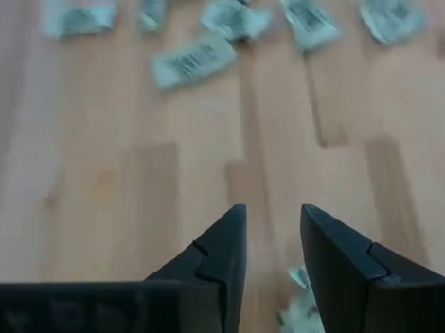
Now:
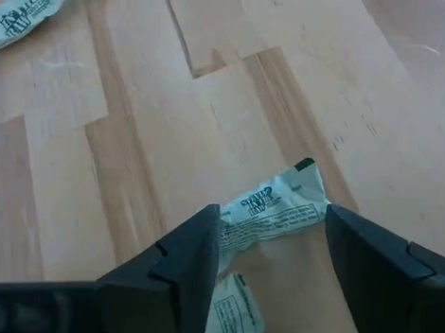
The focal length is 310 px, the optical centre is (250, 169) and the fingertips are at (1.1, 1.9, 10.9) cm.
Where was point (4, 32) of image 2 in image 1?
[177, 75]
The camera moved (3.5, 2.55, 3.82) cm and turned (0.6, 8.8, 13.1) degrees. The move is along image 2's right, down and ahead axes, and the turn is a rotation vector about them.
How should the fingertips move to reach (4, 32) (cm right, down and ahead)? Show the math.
Match in image 1: (177, 75)
Lens distortion: small
With the camera's turn undone = (177, 75) rotated by (-0.6, -8.8, -13.1) degrees = (105, 99)
Disparity in x = 105 - 4 = 101 px
Pixels from centre = 105 - 250 = -145 px
Depth = (focal length * move right - pixels from centre * move ahead) / disparity = (310 * 3.5 - (-145) * 3.82) / 101 = (1085 - (-553.9)) / 101 = 1638.9 / 101 = 16.2 cm
Right of the camera ~ -13.1 cm
Down from the camera ~ -7.2 cm
From the fingertips = (right, down, depth) - fingertips = (-13.1, -7.2, 16.2) - (1.1, 1.9, 10.9) = (-14.2, -9.1, 5.3) cm
Is that point where the fingertips would close? no
